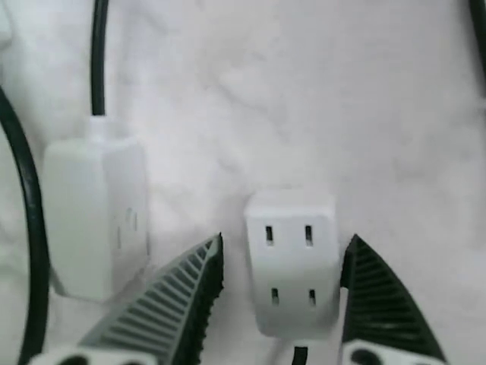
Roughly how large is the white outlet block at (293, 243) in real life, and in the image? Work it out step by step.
Actual size ≈ 5.3 cm
Opposite edges: (288, 189), (302, 338)
Size in the image = √((302 - 288)² + (338 - 189)²) = 150 px
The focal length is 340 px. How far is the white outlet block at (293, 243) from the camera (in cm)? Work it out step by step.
Distance from the camera = focal length × actual size / size in the image = 340 × 5.3 / 150 = 12.0 cm
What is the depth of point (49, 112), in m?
0.116
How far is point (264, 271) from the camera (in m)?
0.116
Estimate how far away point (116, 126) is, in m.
0.114
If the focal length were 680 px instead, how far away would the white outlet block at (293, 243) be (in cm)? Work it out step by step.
Distance from the camera = focal length × actual size / size in the image = 680 × 5.3 / 150 = 24.0 cm
